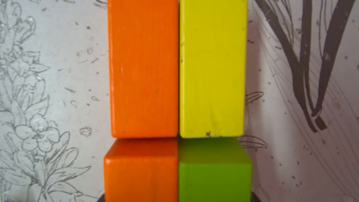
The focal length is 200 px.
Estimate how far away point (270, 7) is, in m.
0.118
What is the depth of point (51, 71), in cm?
11.2
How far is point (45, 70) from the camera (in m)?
0.112
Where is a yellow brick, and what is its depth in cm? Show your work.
Pixel: (213, 64)
Endpoints: (179, 65), (245, 66)
Size in pixels = sqrt((245 - 179)^2 + (66 - 65)^2) = 66 px
Actual size ≈ 2.9 cm
Distance from the camera = focal length * actual size / size in pixels = 200 * 2.9 / 66 = 8.8 cm
